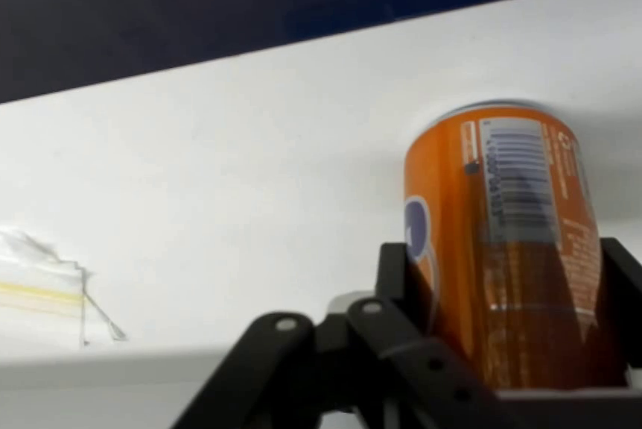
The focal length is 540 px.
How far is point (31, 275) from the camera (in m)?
0.277
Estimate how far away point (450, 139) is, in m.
0.158
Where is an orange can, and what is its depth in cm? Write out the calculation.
Location: (506, 180)
Opposite edges: (417, 272), (597, 235)
Apparent size = √((597 − 417)² + (272 − 235)²) = 184 px
Physical size ≈ 4.9 cm
Distance = focal length × physical size / apparent size = 540 × 4.9 / 184 = 14.4 cm
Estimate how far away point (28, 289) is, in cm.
29.3
